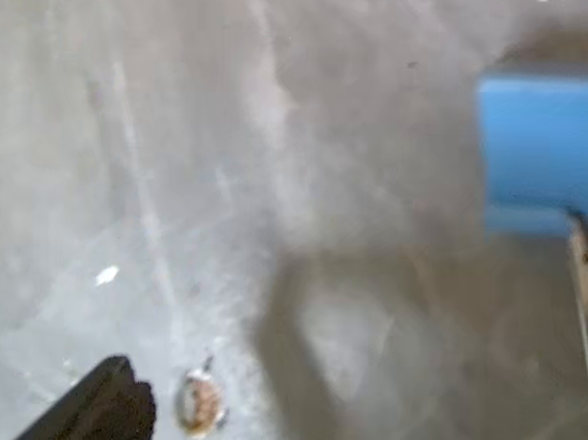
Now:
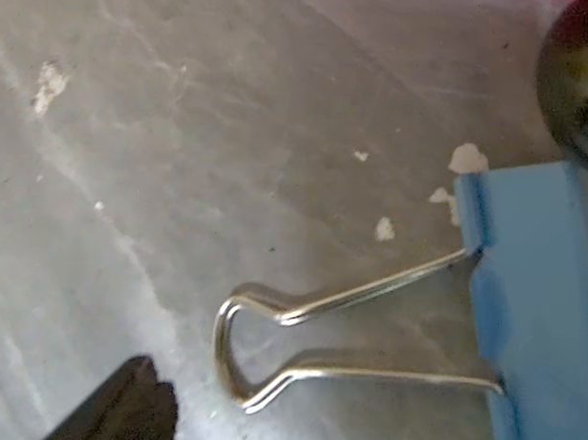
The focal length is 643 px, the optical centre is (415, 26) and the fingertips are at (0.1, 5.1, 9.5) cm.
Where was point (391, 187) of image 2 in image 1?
[568, 40]
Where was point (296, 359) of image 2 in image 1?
[406, 186]
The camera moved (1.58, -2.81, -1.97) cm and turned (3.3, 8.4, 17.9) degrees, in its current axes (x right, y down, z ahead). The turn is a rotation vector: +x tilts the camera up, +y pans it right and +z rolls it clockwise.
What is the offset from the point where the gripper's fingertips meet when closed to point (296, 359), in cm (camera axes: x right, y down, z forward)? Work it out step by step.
In image 1: (406, 186)
Lens distortion: small, but non-square pixels can throw off triangulation
Depth ≈ 13.2 cm
Right of the camera ≈ -2.5 cm
Down from the camera ≈ 6.4 cm
From the fingertips = (right, down, depth) - fingertips = (-2.5, 6.4, 13.2) - (0.1, 5.1, 9.5) = (-2.6, 1.3, 3.7) cm
Is that point where the fingertips would close? no
